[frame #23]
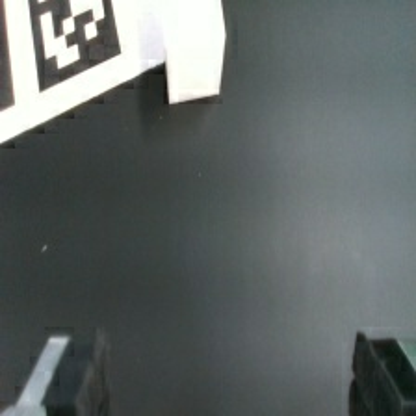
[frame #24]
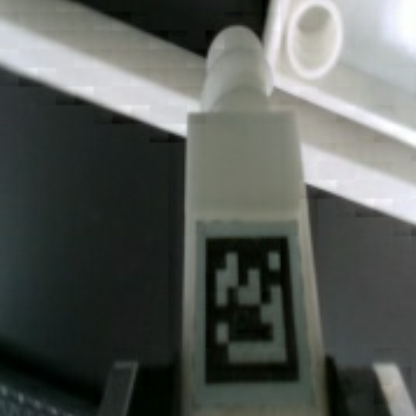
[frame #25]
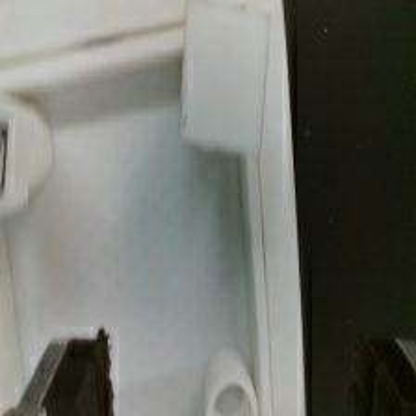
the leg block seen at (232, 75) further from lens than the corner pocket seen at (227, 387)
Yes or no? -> No.
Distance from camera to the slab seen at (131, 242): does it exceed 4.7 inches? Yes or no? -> Yes.
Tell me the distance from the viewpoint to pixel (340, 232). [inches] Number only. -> 8.3
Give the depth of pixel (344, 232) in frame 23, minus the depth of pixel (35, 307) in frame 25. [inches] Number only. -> -1.1
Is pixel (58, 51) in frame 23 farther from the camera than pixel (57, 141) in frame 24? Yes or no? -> No.
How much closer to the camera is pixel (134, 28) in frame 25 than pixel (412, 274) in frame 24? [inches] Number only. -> 6.8
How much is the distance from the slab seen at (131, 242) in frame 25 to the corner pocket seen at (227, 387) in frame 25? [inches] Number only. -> 3.2
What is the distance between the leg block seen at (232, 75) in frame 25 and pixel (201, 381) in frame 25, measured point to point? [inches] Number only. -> 5.3
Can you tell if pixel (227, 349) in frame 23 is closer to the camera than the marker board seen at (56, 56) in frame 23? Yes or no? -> Yes.
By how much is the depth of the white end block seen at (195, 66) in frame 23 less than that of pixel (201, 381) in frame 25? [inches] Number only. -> 1.9
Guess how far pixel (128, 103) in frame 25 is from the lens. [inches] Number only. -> 7.4
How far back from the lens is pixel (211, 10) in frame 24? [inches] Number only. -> 10.0
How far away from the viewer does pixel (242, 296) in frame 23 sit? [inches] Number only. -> 6.0
